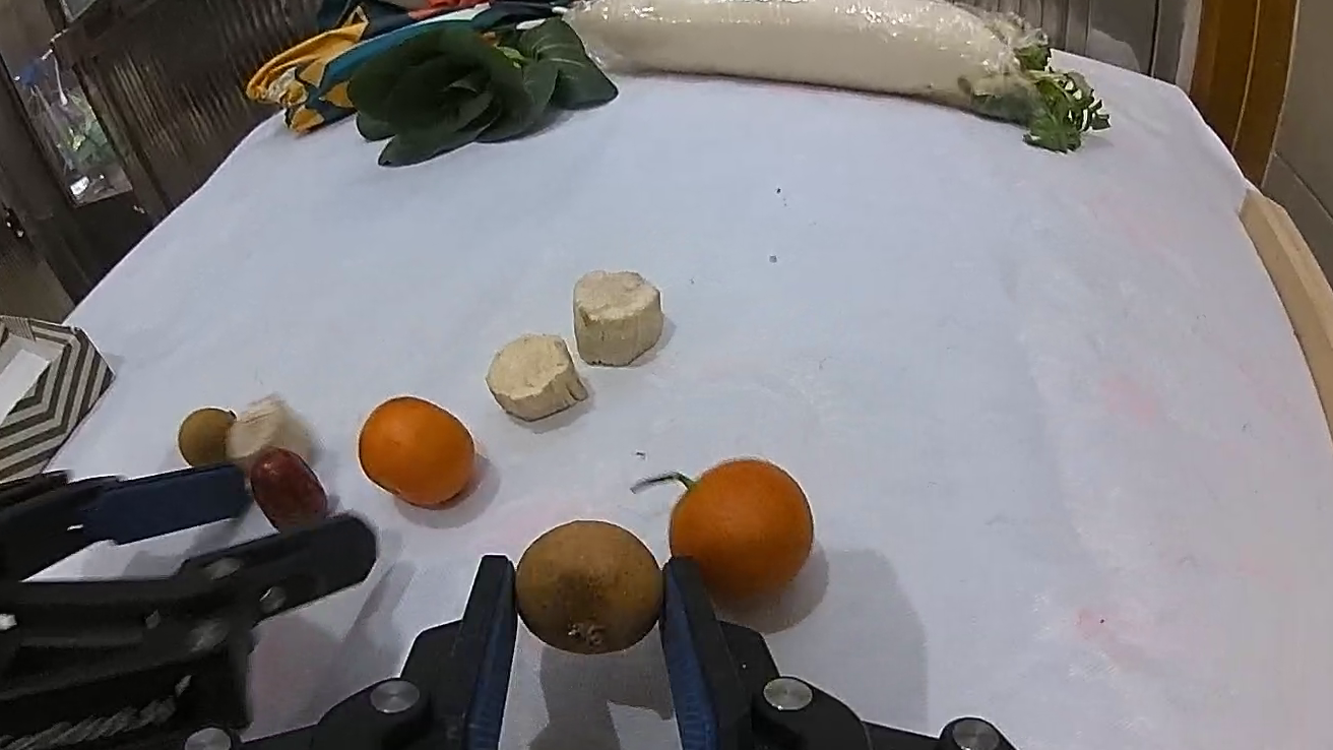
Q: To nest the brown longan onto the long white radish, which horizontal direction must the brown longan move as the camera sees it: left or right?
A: right
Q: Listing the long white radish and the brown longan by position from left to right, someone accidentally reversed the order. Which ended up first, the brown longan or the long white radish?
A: the long white radish
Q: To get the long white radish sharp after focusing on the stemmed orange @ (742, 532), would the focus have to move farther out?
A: yes
